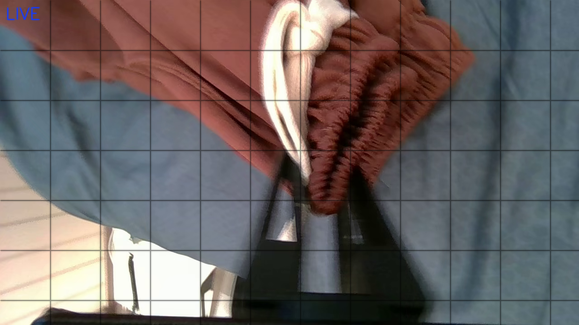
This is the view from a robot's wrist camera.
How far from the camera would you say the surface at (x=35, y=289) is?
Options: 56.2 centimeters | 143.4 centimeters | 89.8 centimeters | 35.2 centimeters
89.8 centimeters
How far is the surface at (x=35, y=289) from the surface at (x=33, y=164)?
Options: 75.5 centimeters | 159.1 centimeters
75.5 centimeters
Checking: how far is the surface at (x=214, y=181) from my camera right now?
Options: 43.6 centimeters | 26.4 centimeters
26.4 centimeters
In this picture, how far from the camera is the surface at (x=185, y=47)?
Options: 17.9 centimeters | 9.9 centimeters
17.9 centimeters
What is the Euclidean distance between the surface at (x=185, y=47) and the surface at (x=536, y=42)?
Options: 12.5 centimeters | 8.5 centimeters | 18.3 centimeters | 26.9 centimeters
18.3 centimeters
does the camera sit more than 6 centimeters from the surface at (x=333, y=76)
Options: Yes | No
Yes
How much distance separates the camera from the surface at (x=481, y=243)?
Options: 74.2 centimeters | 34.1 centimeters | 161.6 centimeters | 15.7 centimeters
15.7 centimeters
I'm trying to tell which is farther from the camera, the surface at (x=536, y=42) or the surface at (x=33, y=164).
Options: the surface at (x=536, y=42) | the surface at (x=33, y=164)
the surface at (x=33, y=164)
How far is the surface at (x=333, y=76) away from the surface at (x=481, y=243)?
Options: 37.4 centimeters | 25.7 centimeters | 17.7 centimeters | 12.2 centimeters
12.2 centimeters
